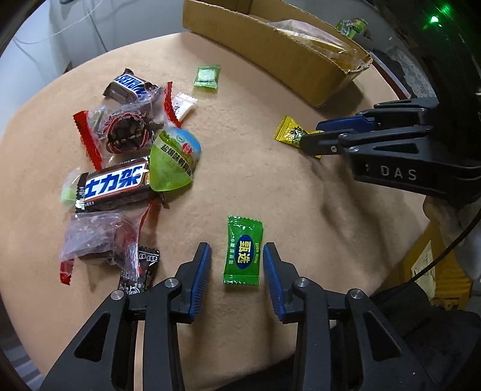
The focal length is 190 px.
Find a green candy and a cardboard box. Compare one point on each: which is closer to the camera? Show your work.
Green candy: at (243, 261), depth ≈ 11.8 cm
Cardboard box: at (293, 68), depth ≈ 15.0 cm
Compare the depths: 11.8 < 15.0
Closer: green candy
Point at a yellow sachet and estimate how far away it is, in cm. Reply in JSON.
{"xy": [289, 132], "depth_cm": 15.5}
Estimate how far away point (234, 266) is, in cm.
11.6
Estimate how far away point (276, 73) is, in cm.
17.1
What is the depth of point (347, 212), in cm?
15.0
